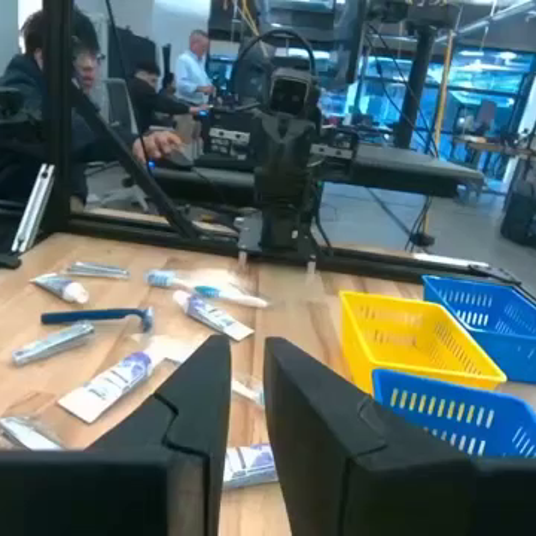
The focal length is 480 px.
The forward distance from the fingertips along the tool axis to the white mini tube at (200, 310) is 39.8 centimeters.
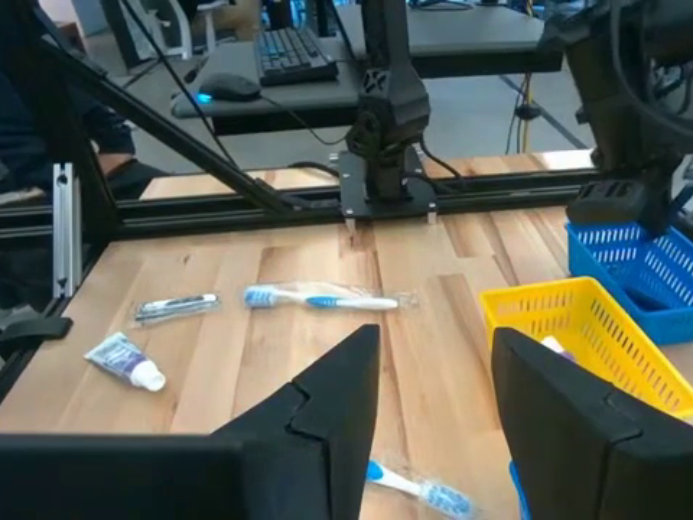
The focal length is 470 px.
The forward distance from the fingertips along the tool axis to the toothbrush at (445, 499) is 13.4 centimeters.
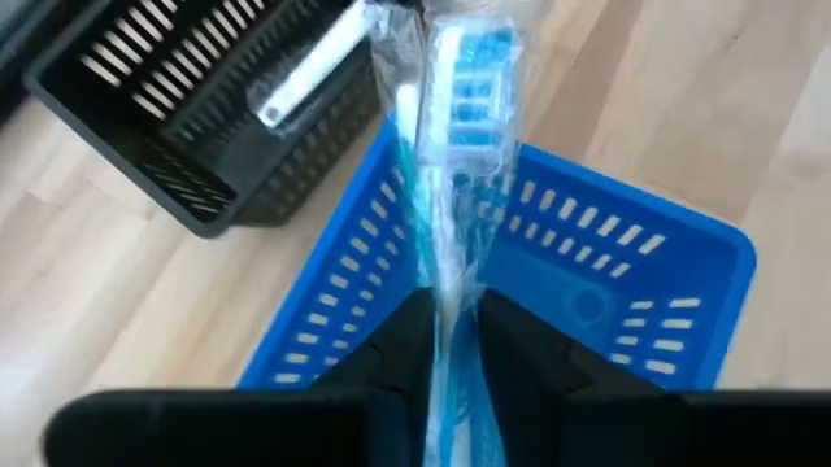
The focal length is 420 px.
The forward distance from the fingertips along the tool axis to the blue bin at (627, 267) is 3.6 centimeters.
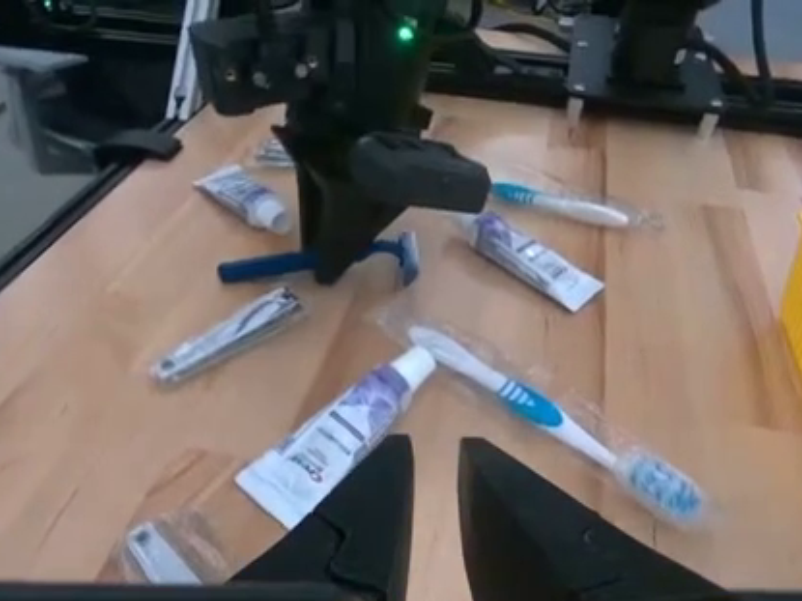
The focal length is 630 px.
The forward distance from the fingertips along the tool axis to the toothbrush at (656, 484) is 11.7 centimeters.
